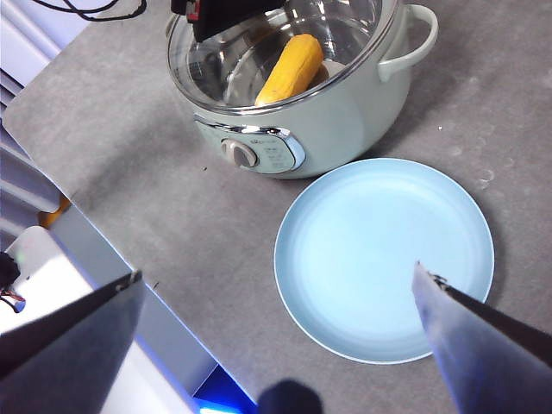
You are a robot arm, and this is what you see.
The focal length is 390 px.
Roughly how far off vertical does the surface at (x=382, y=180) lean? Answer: 60 degrees
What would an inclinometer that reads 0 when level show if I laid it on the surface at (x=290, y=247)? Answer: 37 degrees
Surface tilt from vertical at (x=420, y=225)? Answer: 89 degrees
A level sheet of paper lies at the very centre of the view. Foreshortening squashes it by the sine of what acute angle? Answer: 57 degrees
